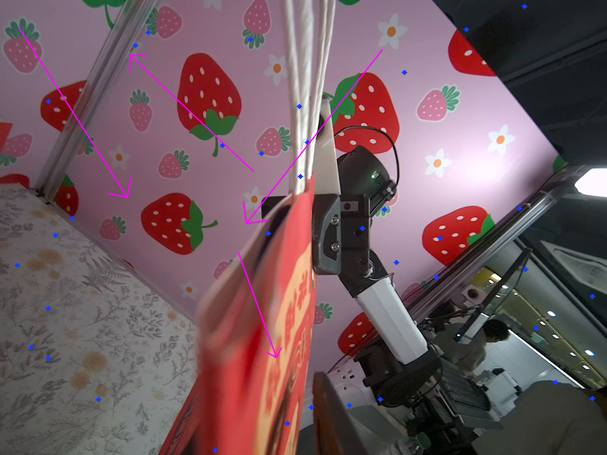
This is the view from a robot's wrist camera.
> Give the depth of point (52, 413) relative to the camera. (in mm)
348
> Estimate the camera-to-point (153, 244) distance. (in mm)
709
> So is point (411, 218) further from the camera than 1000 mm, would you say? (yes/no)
no
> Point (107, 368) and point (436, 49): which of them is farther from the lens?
point (436, 49)
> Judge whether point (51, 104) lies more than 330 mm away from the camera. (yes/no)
yes
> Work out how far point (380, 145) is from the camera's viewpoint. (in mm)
615
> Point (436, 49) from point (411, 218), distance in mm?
340
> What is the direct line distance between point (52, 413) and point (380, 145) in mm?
761
